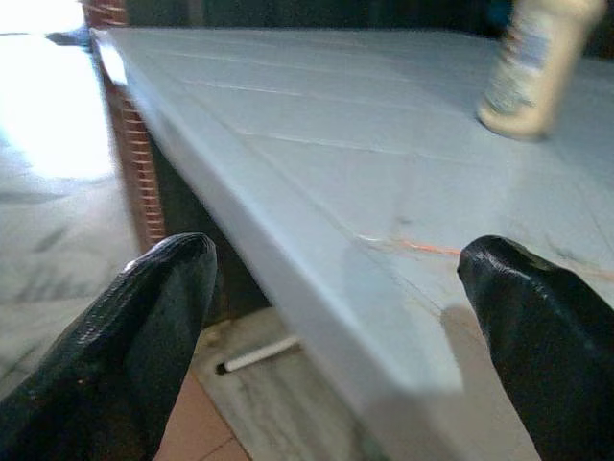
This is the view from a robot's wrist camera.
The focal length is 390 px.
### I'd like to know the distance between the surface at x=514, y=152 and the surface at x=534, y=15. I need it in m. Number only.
0.093

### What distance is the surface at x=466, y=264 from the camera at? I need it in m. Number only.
0.101

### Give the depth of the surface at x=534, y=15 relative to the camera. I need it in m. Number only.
0.267

